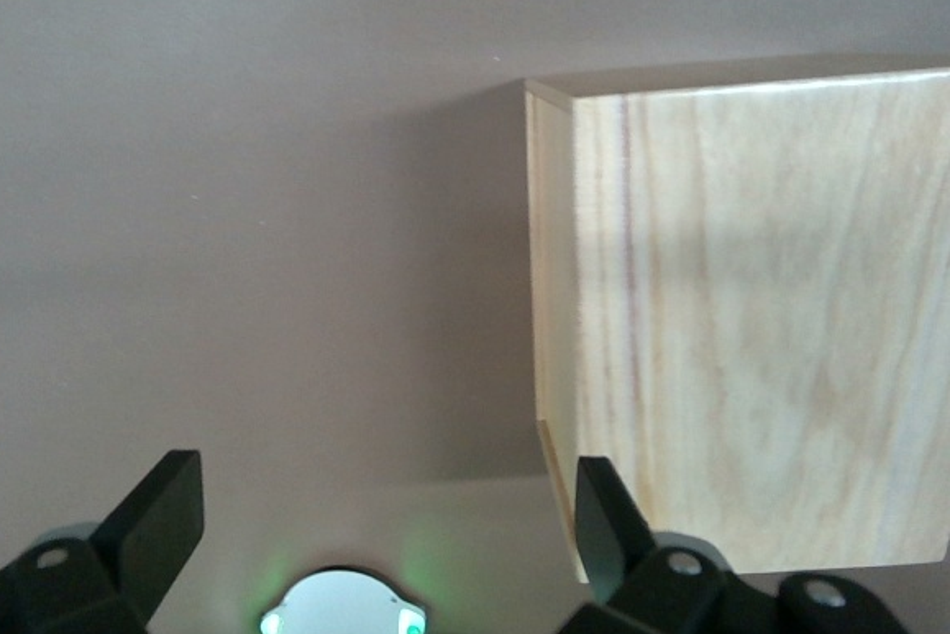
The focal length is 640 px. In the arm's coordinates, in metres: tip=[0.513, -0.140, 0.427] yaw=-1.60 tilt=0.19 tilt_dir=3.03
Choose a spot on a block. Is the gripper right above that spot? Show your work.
Block: pixel (740, 219)
Where the gripper would land: (425, 190)
Gap right in the image ≈ 0.190 m
Gap up in the image ≈ 0.018 m (as if seen from straight overhead; perspective puts the point's pixel below the landing spot)
Image right, in the arm's axes = (cos(yaw), sin(yaw)) = (cos(-1.60), sin(-1.60)) = (-0.029, -1.000)
Image up, in the arm's axes = (-sin(yaw), cos(yaw)) = (1.000, -0.029)
Move = gap right × image right + gap up × image up = 0.190 × (-0.029, -1.000) + 0.018 × (1.000, -0.029) = (0.012, -0.191) m
Goal = tip + move = (0.513, -0.140) + (0.012, -0.191) = (0.525, -0.331) m
Length of the move = √(0.012² + (-0.191)²) = 0.191 m
Lined up (within 0.02 m)? 0.191 ≥ 0.02, so no
